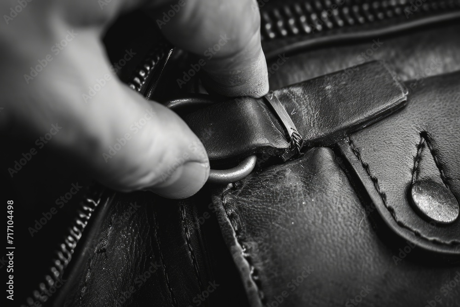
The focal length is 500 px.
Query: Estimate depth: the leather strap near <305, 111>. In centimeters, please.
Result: 15.8 centimeters
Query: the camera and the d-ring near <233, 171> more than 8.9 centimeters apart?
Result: yes
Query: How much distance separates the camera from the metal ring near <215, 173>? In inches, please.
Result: 5.6 inches
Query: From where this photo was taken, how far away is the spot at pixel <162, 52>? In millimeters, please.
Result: 157 millimeters
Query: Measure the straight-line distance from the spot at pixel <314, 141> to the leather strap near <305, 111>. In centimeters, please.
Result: 1.1 centimeters
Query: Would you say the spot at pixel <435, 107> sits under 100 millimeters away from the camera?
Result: no
